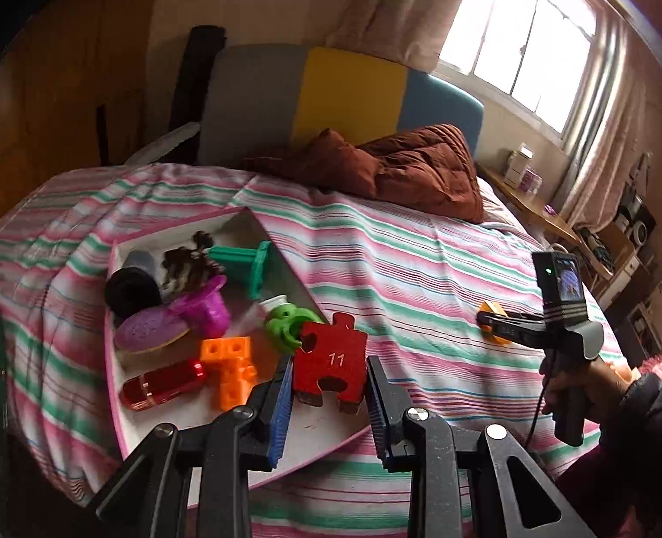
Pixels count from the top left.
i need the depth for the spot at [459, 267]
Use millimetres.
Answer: 407 millimetres
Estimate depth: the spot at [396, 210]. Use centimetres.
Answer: 49.3 centimetres
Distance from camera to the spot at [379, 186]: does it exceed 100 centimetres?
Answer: No
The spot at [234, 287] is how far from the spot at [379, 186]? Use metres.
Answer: 0.338 metres
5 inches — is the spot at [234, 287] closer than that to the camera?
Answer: No
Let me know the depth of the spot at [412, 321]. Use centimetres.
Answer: 28.9 centimetres
